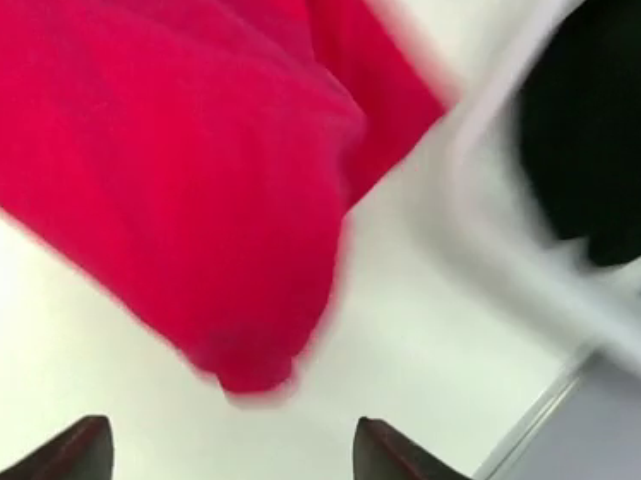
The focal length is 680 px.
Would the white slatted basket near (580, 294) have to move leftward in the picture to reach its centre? Yes.
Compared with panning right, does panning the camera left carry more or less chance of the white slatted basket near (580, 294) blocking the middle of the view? Less.
